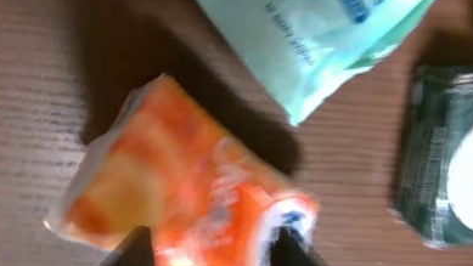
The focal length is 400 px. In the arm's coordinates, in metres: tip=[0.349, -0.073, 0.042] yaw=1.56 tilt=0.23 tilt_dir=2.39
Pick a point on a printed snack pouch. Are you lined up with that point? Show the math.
Printed snack pouch: at (170, 177)
Going straight down, the gripper lands at: (198, 216)
Offset right in the picture ≈ -0.007 m
Offset up in the picture ≈ 0.010 m
Picture right, in the arm's axes = (cos(yaw), sin(yaw)) = (cos(1.56), sin(1.56)) = (0.011, 1.000)
Picture up, in the arm's axes = (-sin(yaw), cos(yaw)) = (-1.000, 0.011)
Move = offset right × picture right + offset up × picture up = -0.007 × (0.011, 1.000) + 0.010 × (-1.000, 0.011) = (-0.010, -0.007) m
Goal = tip + move = (0.349, -0.073) + (-0.010, -0.007) = (0.339, -0.080) m
Distance to move = √((-0.010)² + (-0.007)²) = 0.012 m
Lined up (within 0.02 m)? 0.012 < 0.02, so yes
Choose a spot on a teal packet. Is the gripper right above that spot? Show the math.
Teal packet: at (310, 23)
Going straight down, the gripper lands at: (198, 216)
Offset right in the picture ≈ 0.030 m
Offset up in the picture ≈ 0.052 m
Picture right, in the arm's axes = (cos(yaw), sin(yaw)) = (cos(1.56), sin(1.56)) = (0.011, 1.000)
Picture up, in the arm's axes = (-sin(yaw), cos(yaw)) = (-1.000, 0.011)
Move = offset right × picture right + offset up × picture up = 0.030 × (0.011, 1.000) + 0.052 × (-1.000, 0.011) = (-0.052, 0.031) m
Goal = tip + move = (0.349, -0.073) + (-0.052, 0.031) = (0.297, -0.042) m
Distance to move = √((-0.052)² + 0.031²) = 0.061 m
Lined up (within 0.02 m)? 0.061 ≥ 0.02, so no
